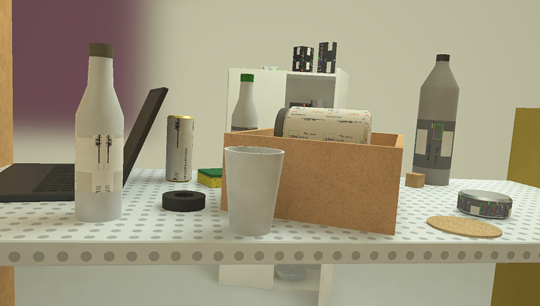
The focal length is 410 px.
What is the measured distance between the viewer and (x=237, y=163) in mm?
506

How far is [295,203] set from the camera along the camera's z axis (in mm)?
603

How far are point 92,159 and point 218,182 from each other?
30.7 centimetres

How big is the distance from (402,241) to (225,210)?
0.863 feet

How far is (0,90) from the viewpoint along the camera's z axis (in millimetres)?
860

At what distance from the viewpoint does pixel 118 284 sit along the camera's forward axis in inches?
79.80

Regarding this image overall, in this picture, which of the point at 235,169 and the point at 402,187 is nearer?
the point at 235,169

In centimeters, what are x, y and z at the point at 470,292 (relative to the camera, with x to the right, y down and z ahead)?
(106.3, 73.6, 218.4)

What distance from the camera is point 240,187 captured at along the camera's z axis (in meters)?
0.51

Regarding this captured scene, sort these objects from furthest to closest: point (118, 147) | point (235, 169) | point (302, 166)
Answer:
1. point (302, 166)
2. point (118, 147)
3. point (235, 169)

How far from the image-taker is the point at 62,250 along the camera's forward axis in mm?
467

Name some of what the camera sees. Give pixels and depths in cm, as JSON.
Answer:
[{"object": "bottle", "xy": [99, 143], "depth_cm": 52.8}, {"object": "can", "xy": [484, 204], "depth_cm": 68.7}, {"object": "cup", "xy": [252, 188], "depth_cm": 50.8}]

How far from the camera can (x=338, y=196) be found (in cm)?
58.2

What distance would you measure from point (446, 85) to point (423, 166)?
198 mm

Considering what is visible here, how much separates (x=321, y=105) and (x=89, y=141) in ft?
5.10

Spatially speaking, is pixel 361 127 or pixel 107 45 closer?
pixel 107 45

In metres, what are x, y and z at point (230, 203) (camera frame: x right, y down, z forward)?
(-0.051, 0.065, 0.528)

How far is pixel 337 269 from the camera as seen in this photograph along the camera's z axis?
7.792 ft
